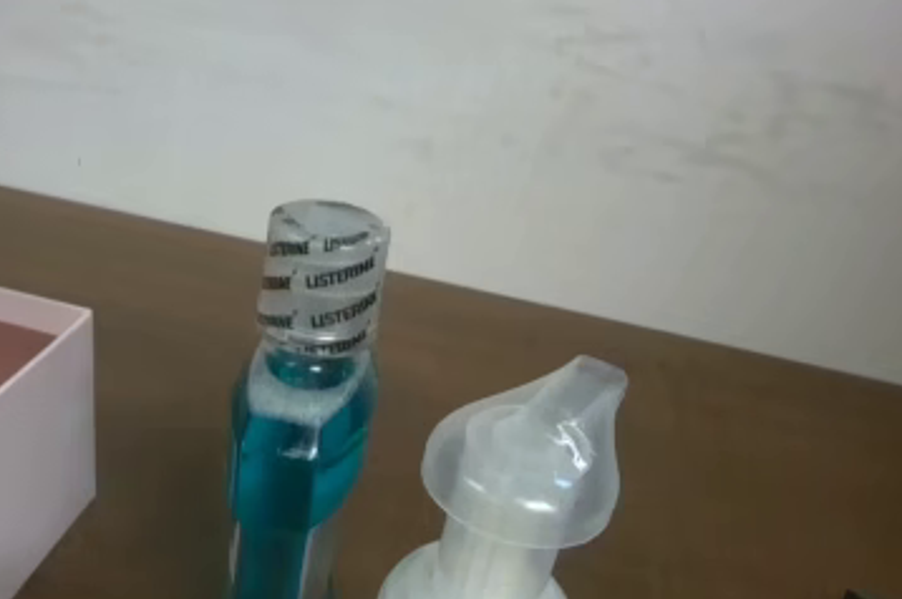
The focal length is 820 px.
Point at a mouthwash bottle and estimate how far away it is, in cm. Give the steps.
Pixel: (308, 386)
Edge pixels: (232, 467), (351, 490)
Apparent size = √((351 - 232)² + (490 - 467)²) = 121 px
Physical size ≈ 3.2 cm
Distance = focal length × physical size / apparent size = 820 × 3.2 / 121 = 21.7 cm
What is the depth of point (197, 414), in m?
0.43
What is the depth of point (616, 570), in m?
0.37
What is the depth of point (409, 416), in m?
0.46
